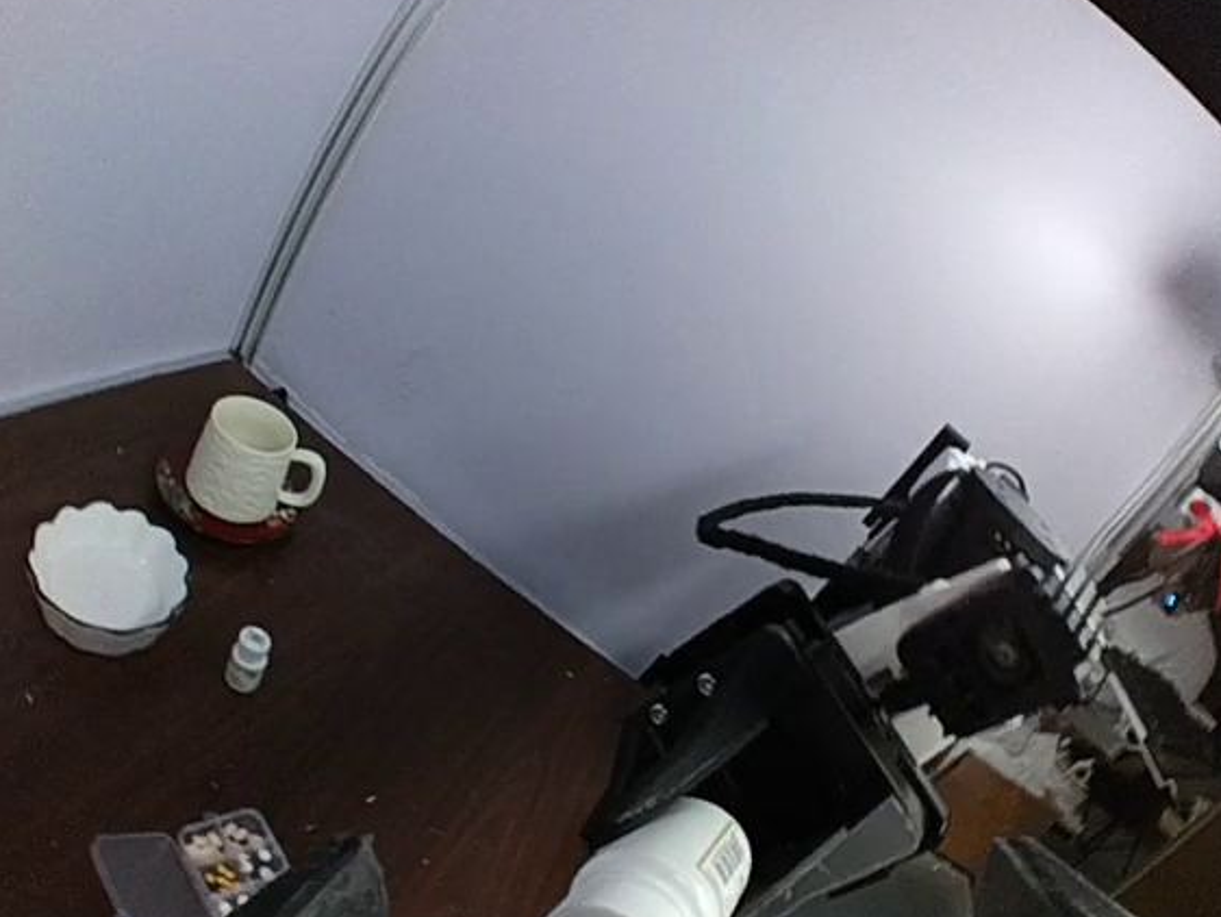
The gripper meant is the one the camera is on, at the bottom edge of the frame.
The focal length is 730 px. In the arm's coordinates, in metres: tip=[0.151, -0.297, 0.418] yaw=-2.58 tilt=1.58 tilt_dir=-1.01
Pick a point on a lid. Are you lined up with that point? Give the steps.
Lid: pixel (161, 911)
Where the gripper would land, going straight down: below the image
Error right in the image ≈ -0.123 m
Error up in the image ≈ 0.122 m
Image right, in the arm's axes = (cos(yaw), sin(yaw)) = (cos(-2.58), sin(-2.58)) = (-0.846, -0.533)
Image up, in the arm's axes = (-sin(yaw), cos(yaw)) = (0.533, -0.846)
Move = error right · image right + error up · image up = -0.123 · (-0.846, -0.533) + 0.122 · (0.533, -0.846) = (0.169, -0.038) m
Target = tip + move = (0.151, -0.297) + (0.169, -0.038) = (0.320, -0.335) m
Distance to move = √(0.169² + (-0.038)²) = 0.173 m
Lined up (within 0.02 m)? 0.173 ≥ 0.02, so no
